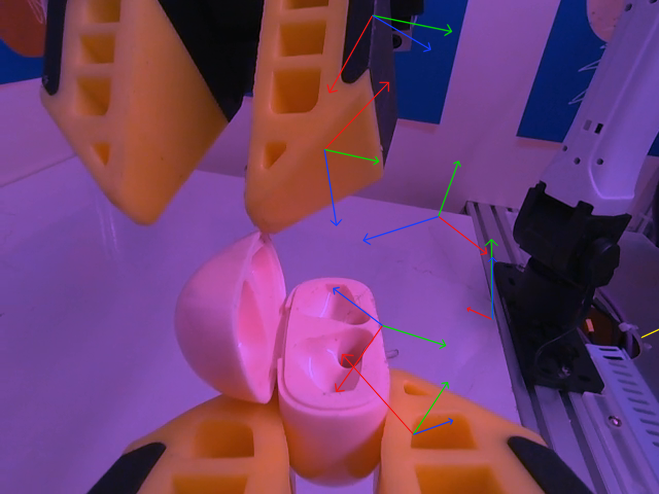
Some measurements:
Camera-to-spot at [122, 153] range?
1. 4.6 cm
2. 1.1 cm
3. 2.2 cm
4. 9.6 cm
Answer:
4.
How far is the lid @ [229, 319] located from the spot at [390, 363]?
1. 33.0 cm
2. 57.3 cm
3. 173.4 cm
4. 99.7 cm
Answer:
1.
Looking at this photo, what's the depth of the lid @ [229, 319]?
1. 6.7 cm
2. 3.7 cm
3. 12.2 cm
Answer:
1.
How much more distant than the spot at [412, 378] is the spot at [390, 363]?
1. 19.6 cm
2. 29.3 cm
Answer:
2.
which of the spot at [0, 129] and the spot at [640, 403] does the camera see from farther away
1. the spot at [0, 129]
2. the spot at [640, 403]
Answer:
1.
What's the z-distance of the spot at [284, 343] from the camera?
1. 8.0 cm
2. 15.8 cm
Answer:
1.
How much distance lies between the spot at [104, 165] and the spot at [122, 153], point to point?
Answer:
0.6 cm.
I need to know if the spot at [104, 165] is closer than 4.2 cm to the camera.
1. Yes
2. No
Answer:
2.
